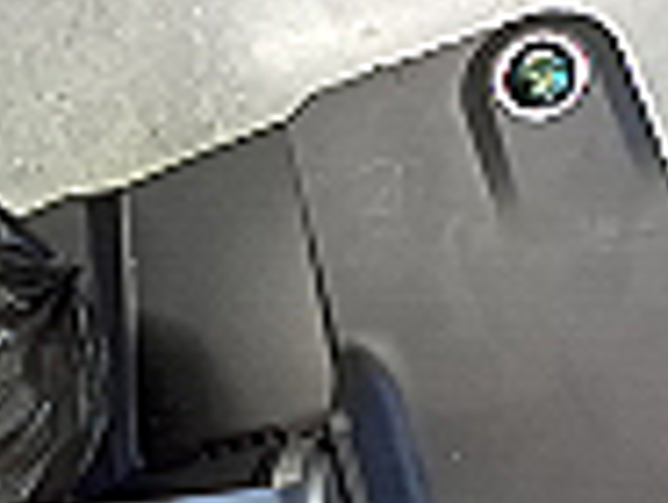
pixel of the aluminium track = No aluminium track in view
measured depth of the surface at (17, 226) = 38.0 centimeters
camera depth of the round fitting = 40.2 centimeters
